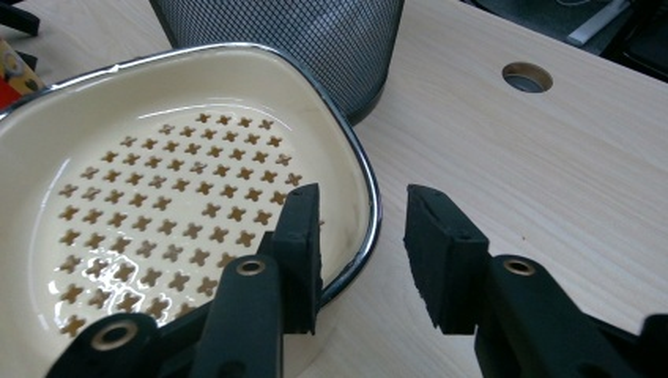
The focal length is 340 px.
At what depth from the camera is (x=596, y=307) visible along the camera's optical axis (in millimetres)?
219

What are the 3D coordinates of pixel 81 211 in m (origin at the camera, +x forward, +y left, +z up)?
(0.165, 0.122, -0.011)

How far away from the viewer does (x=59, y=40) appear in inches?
15.61

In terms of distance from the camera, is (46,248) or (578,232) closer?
(46,248)

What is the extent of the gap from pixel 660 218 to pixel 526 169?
3.83 inches

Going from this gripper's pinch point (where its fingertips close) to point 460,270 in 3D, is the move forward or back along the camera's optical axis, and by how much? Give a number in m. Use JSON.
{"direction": "back", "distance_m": 0.037}

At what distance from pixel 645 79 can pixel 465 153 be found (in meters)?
0.221

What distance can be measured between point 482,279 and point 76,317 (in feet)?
0.474

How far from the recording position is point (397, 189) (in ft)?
0.891

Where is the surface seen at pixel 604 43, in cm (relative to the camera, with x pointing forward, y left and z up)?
(138.9, -111.2, 60.1)

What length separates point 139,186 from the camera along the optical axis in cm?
17.0

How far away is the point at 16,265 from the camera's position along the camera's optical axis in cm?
14.3

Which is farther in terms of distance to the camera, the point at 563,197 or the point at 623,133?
the point at 623,133

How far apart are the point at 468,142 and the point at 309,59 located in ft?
0.511

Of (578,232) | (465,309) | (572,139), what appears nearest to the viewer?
(465,309)

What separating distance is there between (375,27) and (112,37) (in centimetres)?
33.4

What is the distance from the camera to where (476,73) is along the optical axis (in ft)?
1.145

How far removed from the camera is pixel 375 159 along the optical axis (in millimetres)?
289

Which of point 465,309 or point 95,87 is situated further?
point 95,87

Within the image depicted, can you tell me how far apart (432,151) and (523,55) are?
179 millimetres

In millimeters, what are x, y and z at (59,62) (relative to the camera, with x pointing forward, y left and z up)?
(374, 301, 141)

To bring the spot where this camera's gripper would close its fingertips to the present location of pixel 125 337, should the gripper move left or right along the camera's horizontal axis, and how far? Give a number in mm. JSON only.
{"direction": "left", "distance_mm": 44}

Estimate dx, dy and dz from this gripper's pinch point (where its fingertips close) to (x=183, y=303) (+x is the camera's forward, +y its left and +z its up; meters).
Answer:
(0.016, 0.065, -0.034)

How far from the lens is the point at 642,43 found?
72.9 centimetres

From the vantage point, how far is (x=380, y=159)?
288 mm

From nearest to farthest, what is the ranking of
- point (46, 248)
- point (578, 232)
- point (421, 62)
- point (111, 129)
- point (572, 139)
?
point (46, 248) → point (111, 129) → point (578, 232) → point (572, 139) → point (421, 62)

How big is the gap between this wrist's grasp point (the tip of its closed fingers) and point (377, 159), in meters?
0.182
